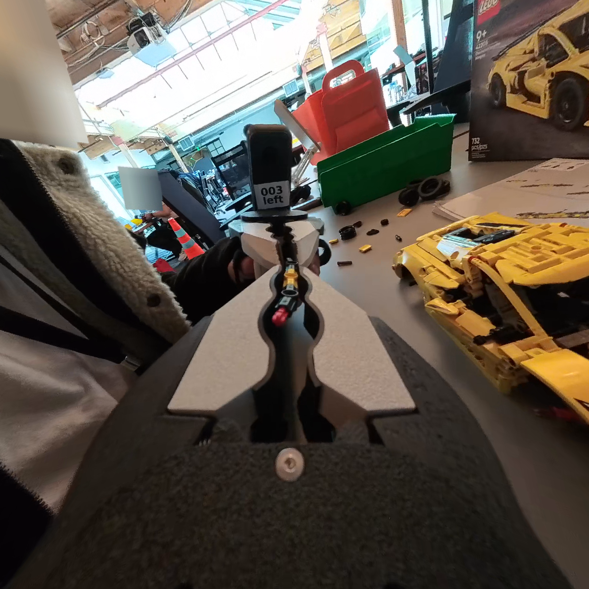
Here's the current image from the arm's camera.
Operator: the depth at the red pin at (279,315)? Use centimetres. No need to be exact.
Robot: around 11 centimetres
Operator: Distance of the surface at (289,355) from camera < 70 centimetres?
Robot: yep
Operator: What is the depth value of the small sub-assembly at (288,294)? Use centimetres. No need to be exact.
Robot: around 12 centimetres
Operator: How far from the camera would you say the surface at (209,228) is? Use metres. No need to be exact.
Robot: around 1.21 metres
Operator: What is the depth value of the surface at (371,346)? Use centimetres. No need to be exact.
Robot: around 8 centimetres
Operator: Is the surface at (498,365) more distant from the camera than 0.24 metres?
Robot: nope
